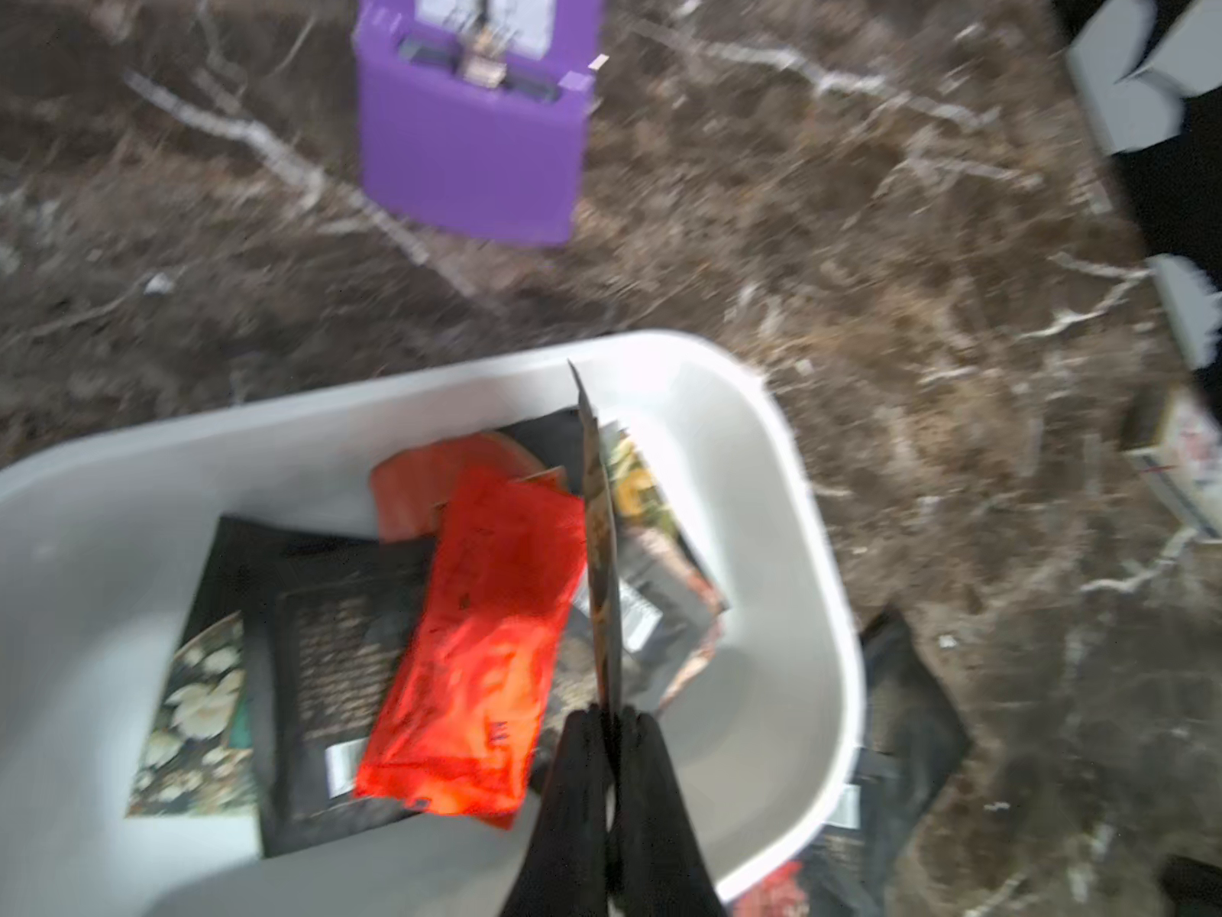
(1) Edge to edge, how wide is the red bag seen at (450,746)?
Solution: 4.7 cm
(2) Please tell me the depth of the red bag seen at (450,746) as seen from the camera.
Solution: 16.7 cm
